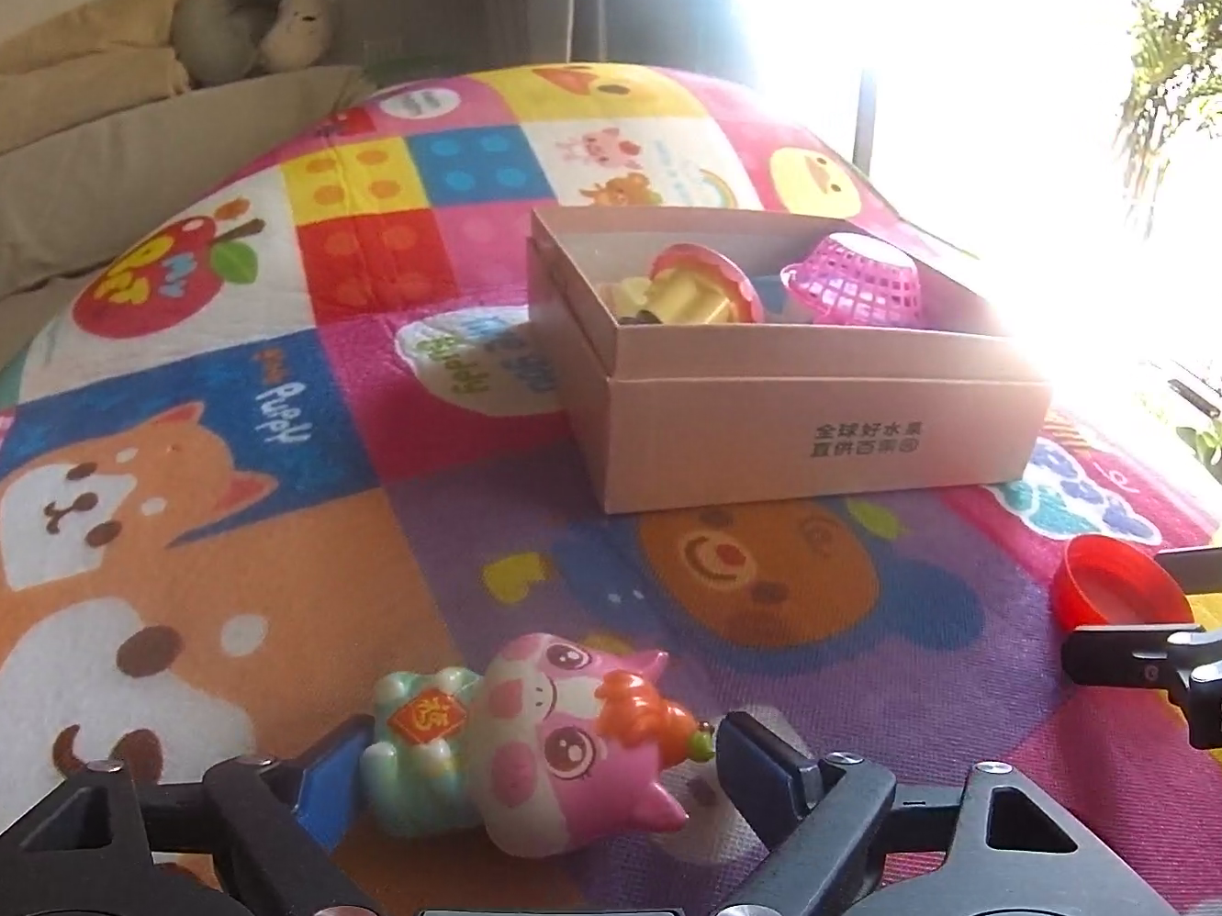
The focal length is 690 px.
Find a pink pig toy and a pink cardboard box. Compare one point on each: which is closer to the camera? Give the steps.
Pink pig toy: pixel (571, 731), depth: about 12.2 cm
Pink cardboard box: pixel (678, 413), depth: about 21.6 cm
Compare the depths: 12.2 < 21.6
Closer: pink pig toy
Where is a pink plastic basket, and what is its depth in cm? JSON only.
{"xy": [852, 280], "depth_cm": 28.2}
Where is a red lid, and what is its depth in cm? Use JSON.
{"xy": [1106, 583], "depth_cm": 20.8}
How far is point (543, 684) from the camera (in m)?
0.13
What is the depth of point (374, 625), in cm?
20.2
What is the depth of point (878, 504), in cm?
24.7
